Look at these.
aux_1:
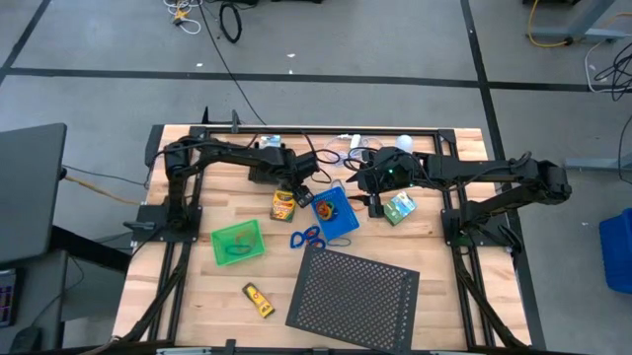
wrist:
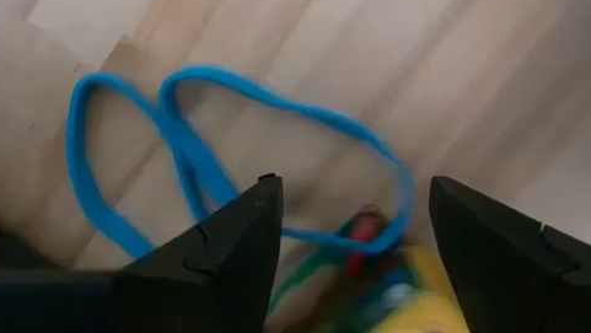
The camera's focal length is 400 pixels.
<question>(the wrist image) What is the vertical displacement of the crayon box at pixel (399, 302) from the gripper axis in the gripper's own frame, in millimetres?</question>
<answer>Down: 17 mm.</answer>
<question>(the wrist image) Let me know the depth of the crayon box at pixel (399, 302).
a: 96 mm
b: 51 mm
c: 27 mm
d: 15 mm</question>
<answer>a: 96 mm</answer>
